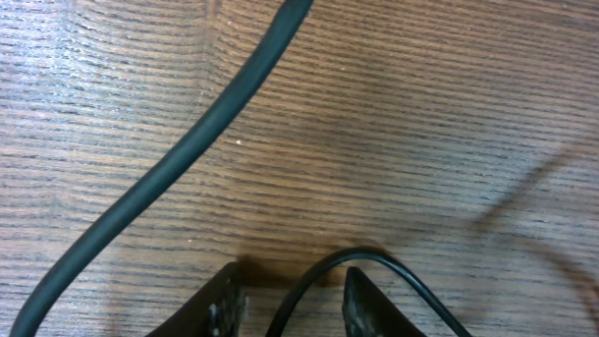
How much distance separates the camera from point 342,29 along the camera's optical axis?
94mm

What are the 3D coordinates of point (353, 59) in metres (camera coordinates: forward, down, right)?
(0.095, -0.033, 0.016)

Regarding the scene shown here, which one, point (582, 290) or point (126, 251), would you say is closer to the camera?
point (126, 251)

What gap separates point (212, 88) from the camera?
92 millimetres

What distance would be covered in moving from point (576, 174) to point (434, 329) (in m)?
0.073

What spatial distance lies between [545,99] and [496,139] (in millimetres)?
21

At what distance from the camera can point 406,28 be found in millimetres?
96

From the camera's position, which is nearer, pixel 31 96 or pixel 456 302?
pixel 31 96

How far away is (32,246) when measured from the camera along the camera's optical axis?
0.090m

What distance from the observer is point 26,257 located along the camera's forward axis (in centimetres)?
9.1

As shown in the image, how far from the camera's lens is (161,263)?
0.096 metres

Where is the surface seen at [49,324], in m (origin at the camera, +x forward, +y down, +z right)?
(0.094, 0.047, -0.075)

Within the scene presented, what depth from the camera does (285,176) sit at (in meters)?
0.097

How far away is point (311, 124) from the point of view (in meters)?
0.096

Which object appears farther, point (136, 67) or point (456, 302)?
point (456, 302)

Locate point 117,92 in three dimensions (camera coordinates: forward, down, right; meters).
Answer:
(0.088, -0.021, -0.051)

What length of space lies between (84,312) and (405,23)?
5.13 inches

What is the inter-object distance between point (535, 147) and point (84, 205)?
0.469 ft

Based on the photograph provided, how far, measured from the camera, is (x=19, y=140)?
87mm

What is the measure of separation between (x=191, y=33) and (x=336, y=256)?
7.9cm

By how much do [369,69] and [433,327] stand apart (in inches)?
3.53
